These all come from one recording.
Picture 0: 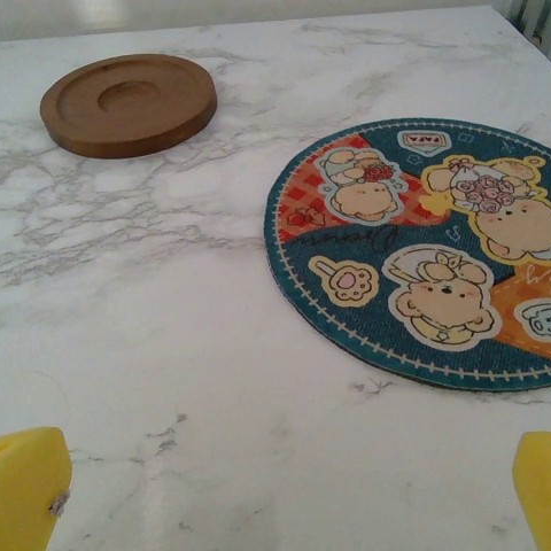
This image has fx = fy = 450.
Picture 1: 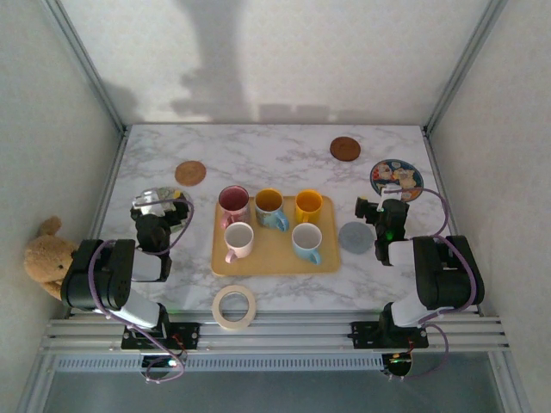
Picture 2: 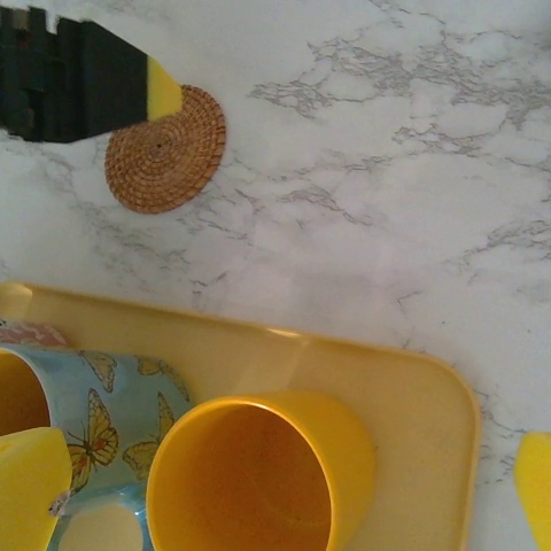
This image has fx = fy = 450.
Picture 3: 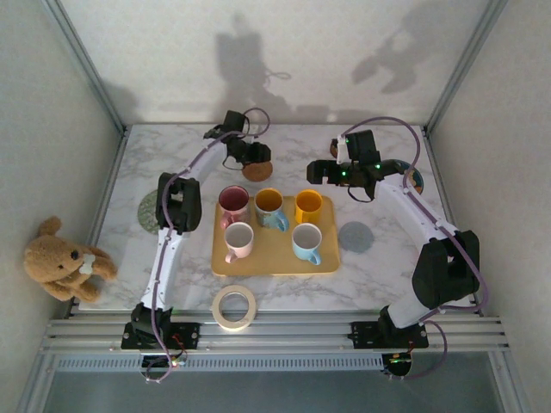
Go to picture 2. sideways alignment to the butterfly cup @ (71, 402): left by 9.8cm
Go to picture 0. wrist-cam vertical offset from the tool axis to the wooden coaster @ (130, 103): up by 5.4cm
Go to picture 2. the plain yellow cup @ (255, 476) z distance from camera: 25.9cm
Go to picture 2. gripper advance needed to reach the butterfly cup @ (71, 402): 8.7cm
